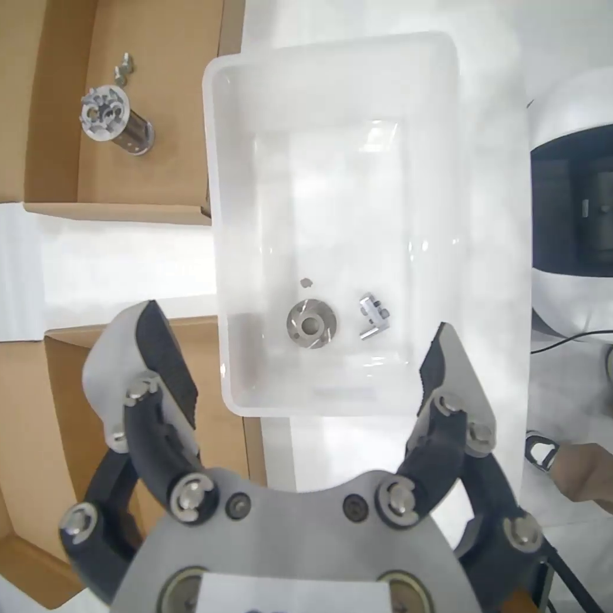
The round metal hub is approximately 2.2 inches in width.
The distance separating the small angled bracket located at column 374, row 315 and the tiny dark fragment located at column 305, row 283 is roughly 3.2 inches.
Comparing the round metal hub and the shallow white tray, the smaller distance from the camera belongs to the shallow white tray.
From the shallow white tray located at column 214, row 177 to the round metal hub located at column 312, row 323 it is 6.7 inches.
